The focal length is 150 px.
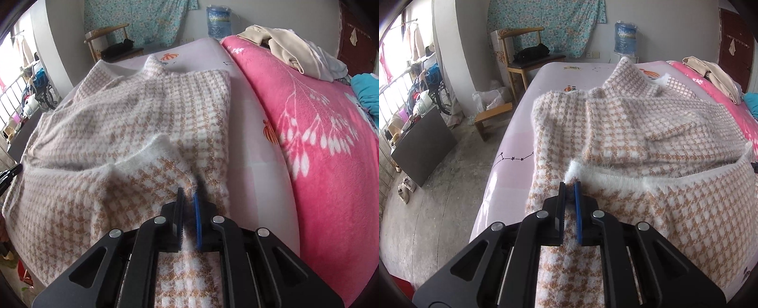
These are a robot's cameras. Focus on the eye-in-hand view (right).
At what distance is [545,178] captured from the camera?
0.435ft

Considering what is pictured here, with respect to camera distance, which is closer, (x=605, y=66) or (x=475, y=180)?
(x=605, y=66)

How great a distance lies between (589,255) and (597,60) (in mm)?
1889

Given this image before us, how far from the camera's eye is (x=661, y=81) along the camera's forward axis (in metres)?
0.321

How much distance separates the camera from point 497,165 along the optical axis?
7.27 inches

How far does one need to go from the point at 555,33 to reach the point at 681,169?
175.6 centimetres

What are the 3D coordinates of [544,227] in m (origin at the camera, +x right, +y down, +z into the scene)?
(-0.014, 0.041, 0.070)

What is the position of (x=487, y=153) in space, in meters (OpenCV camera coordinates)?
(-0.564, 0.013, 0.881)

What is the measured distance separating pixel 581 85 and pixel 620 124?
21.8 centimetres

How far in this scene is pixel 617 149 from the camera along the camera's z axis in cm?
14.4

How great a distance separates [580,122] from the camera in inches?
7.75

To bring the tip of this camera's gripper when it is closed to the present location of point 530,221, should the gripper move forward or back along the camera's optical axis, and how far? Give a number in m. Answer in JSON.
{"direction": "back", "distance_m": 0.062}

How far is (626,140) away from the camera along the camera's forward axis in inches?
5.97

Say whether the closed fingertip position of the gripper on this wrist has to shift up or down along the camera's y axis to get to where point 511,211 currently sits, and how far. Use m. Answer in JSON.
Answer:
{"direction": "down", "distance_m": 0.030}

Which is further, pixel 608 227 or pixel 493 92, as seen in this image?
pixel 493 92

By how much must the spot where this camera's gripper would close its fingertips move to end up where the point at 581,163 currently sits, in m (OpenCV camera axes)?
(0.012, -0.023, 0.008)

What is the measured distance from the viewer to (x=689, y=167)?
5.10 inches

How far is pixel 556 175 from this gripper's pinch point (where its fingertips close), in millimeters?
17

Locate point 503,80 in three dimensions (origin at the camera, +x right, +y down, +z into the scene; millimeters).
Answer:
(-746, -790, 1381)

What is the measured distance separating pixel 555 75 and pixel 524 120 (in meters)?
0.245

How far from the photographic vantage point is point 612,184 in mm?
123

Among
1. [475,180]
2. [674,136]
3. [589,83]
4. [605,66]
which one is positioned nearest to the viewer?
[674,136]

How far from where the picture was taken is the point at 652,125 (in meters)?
0.170

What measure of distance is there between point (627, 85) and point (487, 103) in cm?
129.6

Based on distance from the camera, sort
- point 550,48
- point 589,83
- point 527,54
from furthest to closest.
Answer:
1. point 550,48
2. point 527,54
3. point 589,83

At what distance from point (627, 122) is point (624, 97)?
0.056 metres

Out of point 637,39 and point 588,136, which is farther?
point 637,39
